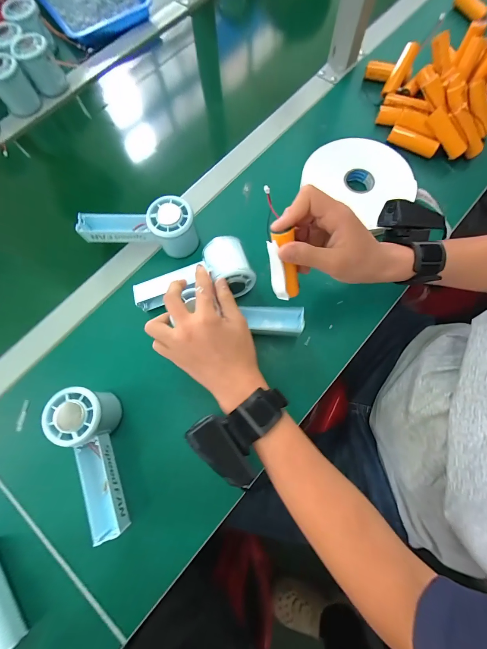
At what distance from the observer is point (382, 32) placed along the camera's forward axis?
0.564 meters

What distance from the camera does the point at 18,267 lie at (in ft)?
3.221

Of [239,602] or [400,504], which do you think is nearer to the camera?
[400,504]

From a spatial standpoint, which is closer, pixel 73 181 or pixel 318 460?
pixel 318 460

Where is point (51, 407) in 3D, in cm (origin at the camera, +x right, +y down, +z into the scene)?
(-19.6, 8.6, 27.1)

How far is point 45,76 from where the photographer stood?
457 millimetres

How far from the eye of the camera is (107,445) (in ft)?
0.947

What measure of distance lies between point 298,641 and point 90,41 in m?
1.486

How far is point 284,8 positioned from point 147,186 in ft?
2.449

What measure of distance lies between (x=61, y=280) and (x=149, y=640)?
113.7 centimetres

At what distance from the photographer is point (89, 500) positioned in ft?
0.879

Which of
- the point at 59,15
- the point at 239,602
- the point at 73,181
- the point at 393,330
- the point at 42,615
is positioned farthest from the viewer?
the point at 73,181

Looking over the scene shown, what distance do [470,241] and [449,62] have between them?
336 mm

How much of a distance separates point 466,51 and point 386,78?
0.347 feet

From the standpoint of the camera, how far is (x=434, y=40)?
16.59 inches

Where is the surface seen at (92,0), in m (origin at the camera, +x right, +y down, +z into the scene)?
(-0.288, -0.617, 0.524)

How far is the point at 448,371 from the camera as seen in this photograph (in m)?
0.325

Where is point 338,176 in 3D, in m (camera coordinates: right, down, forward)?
(0.137, -0.214, 0.391)

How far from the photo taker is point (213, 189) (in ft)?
1.335

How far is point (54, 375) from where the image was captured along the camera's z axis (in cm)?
33.2

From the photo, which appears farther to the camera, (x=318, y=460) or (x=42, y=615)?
(x=42, y=615)

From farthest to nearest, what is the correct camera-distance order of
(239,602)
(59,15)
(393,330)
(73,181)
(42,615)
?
1. (73,181)
2. (239,602)
3. (59,15)
4. (393,330)
5. (42,615)

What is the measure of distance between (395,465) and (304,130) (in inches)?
19.84
